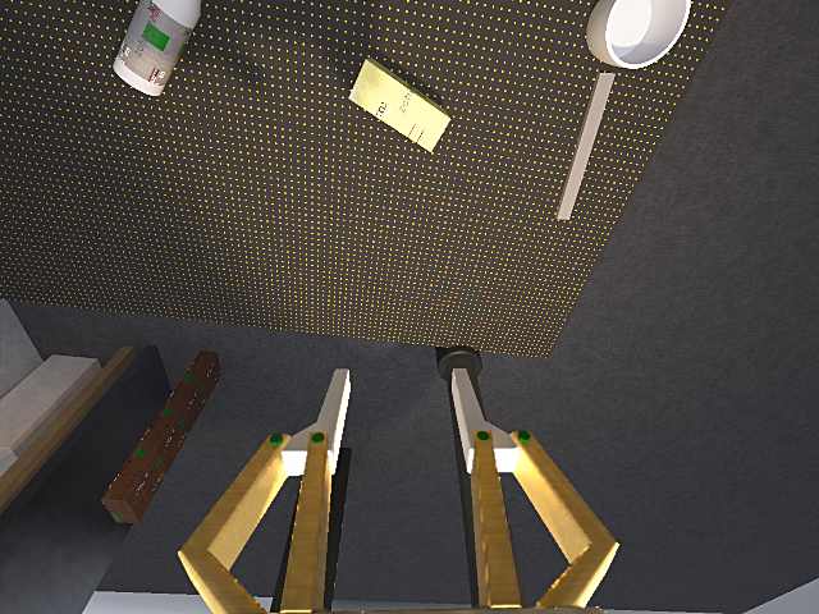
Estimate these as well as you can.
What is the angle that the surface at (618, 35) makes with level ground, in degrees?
0
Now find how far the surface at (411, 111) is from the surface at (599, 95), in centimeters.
25.0
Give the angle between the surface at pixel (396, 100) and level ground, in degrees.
0
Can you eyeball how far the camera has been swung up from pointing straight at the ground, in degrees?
36
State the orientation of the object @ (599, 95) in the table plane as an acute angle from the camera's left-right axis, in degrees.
87
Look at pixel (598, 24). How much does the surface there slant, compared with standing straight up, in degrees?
3
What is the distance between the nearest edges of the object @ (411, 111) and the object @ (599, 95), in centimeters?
18.6
